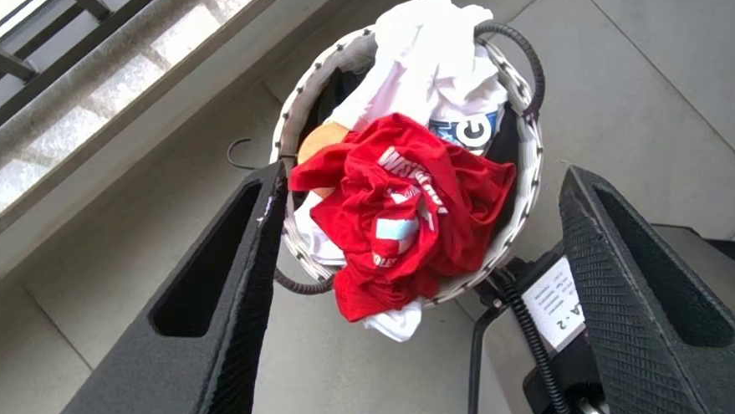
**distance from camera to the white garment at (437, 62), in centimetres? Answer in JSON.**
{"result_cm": 71.6}

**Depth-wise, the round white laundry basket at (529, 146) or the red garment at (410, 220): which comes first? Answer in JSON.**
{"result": "red garment"}

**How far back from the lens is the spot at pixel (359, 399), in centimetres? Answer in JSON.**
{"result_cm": 101.8}

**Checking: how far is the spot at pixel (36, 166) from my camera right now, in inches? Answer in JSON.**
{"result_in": 31.8}

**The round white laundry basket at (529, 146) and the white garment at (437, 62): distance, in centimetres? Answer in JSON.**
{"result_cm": 16.9}

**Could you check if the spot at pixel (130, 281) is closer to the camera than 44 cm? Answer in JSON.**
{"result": false}

